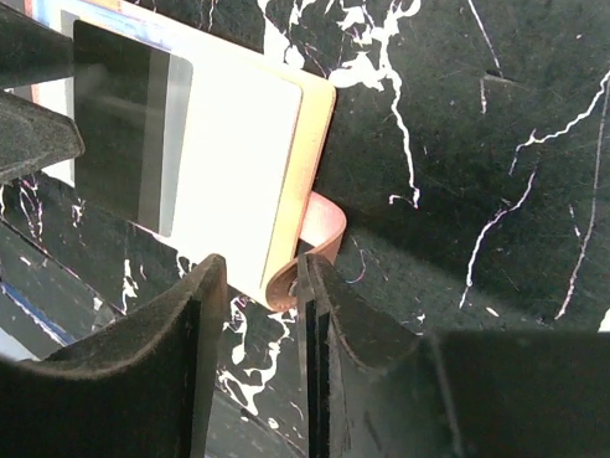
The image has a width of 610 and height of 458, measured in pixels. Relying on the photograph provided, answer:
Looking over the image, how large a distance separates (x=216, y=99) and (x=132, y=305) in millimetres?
157

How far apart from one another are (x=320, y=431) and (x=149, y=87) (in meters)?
0.149

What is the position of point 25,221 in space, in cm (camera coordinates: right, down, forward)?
(-18.4, -0.5, 31.3)

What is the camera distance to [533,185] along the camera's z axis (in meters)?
0.142

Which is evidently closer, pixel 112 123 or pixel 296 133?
pixel 296 133

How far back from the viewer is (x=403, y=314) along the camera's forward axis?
0.185 m

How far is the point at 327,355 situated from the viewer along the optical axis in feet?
0.261

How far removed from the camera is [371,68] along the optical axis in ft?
0.497

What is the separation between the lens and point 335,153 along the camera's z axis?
6.72 inches

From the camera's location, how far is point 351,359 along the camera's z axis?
0.214 feet

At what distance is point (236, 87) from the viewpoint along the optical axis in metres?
0.172

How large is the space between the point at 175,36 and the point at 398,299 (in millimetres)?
129

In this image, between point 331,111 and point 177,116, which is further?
point 177,116

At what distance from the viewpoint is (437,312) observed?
0.581ft

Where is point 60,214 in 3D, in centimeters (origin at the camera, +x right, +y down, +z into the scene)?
(-14.7, -0.9, 28.6)

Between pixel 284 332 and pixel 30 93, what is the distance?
16.4cm

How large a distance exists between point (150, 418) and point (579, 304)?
0.134m

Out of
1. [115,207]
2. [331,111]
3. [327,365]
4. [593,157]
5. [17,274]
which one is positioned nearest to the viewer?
[327,365]

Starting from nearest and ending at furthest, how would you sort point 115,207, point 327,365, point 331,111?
point 327,365
point 331,111
point 115,207

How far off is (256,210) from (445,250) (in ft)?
0.237

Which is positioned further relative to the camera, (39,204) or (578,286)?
(39,204)

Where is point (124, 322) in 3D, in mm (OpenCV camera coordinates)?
(-34, 17, 91)

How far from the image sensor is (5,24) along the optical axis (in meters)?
0.175
